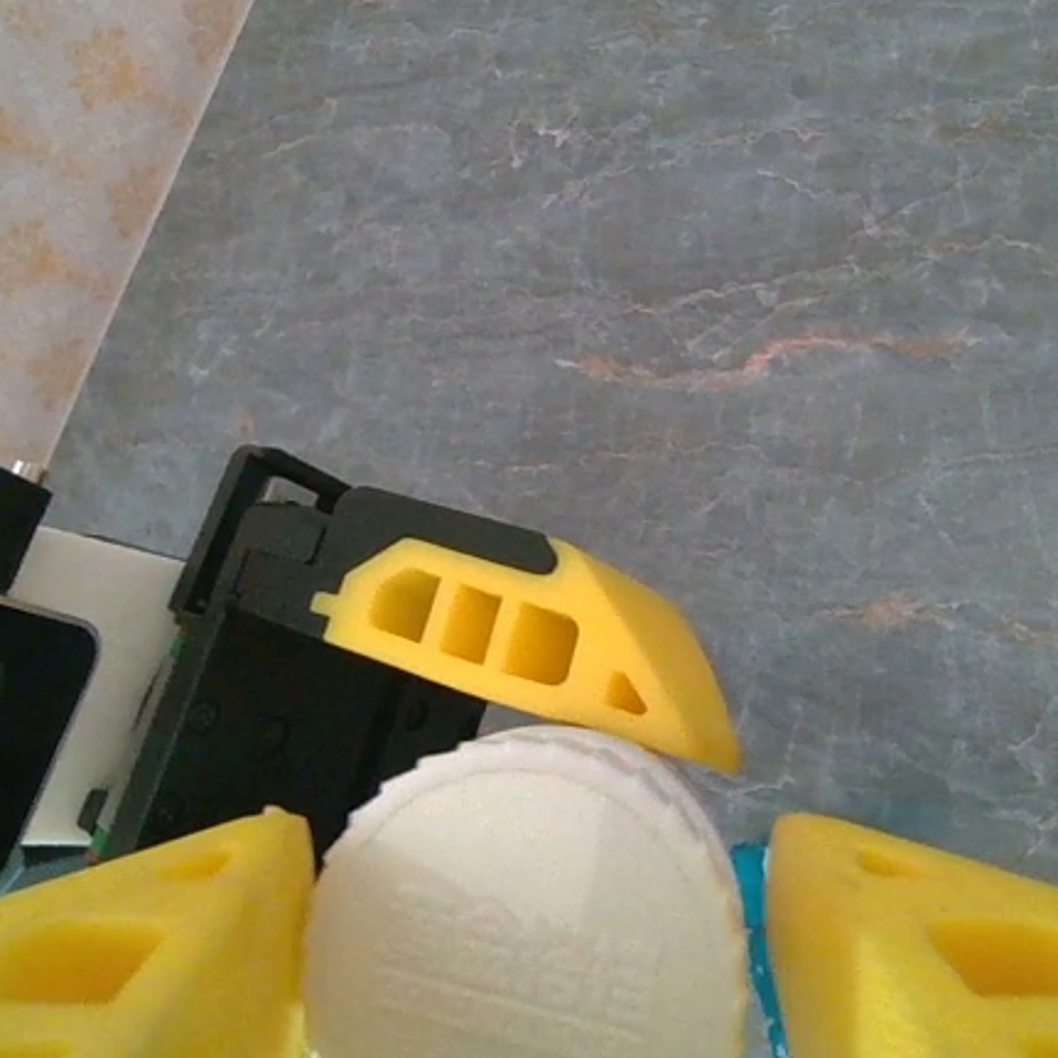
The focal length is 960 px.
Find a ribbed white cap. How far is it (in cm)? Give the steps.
Position in the image: (526, 924)
Edges: (312, 910), (740, 910)
Size in pixels = 740 - 312 = 428 px
Actual size ≈ 3.8 cm
Depth = focal length · actual size / size in pixels = 960 · 3.8 / 428 = 8.5 cm
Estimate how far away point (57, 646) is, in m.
0.13
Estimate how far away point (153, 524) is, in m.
0.59
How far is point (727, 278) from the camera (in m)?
0.41
